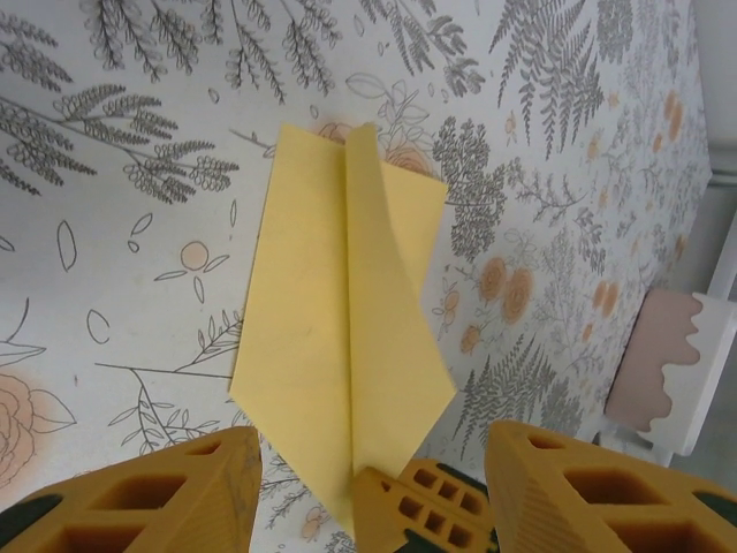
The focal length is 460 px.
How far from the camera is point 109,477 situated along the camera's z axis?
7.0 cm

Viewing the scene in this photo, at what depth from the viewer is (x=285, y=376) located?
0.182m

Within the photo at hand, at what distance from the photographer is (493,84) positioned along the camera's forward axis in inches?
9.10

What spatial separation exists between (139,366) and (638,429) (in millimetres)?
577

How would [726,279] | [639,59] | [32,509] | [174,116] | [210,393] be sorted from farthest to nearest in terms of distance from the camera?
1. [726,279]
2. [639,59]
3. [210,393]
4. [174,116]
5. [32,509]

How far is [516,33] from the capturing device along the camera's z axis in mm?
235

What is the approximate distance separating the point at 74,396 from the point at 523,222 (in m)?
0.256

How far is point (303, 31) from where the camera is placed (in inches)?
5.91

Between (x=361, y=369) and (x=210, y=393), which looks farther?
(x=361, y=369)

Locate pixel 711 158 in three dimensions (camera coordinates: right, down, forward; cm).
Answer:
(49.7, -16.9, 64.2)

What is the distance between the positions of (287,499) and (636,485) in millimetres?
168

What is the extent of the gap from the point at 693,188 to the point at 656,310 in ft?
0.638

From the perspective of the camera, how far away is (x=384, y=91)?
181 mm

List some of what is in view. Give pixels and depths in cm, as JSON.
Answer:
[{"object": "paper plane", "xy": [347, 334], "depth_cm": 20.1}]

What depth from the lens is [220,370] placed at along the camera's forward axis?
160 millimetres

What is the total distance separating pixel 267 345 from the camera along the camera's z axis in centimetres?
17.2

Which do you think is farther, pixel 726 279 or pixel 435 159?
pixel 726 279

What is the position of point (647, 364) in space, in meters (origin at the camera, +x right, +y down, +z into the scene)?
(0.343, 0.106, 0.542)
